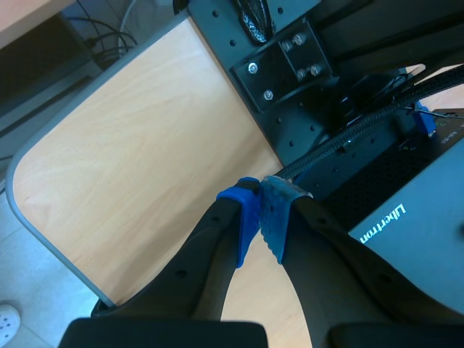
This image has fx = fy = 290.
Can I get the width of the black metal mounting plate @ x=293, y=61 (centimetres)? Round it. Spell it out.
six centimetres
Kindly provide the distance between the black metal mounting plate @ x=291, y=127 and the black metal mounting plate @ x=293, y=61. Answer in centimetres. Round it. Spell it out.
seven centimetres
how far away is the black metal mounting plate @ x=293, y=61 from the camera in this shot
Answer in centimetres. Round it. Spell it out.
twenty-eight centimetres
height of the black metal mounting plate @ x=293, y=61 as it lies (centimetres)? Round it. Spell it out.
six centimetres
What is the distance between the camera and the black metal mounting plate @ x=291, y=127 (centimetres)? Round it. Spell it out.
thirty-one centimetres
